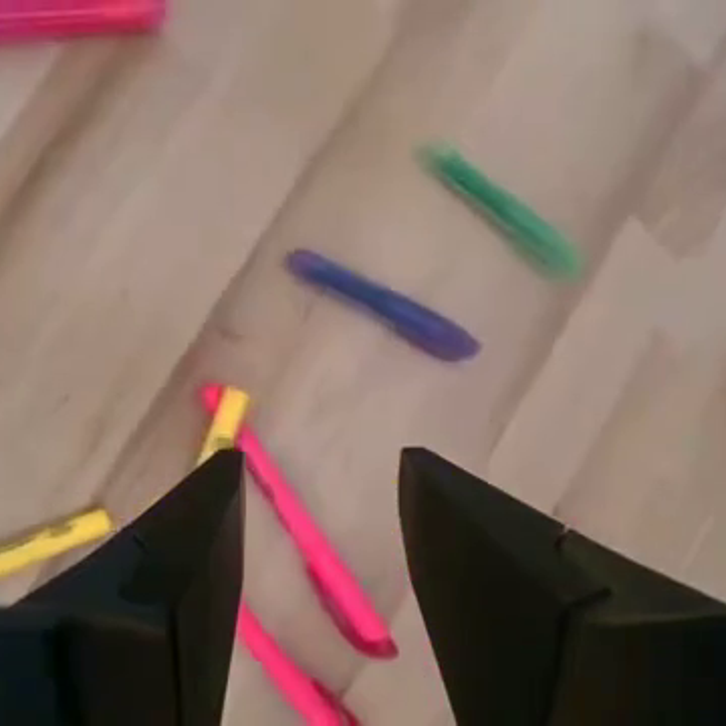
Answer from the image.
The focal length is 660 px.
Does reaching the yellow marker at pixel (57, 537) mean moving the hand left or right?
left

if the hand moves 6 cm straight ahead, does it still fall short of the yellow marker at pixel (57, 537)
yes

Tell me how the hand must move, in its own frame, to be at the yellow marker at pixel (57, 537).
left: 8.4 cm; down: 7.8 cm; forward: 9.7 cm

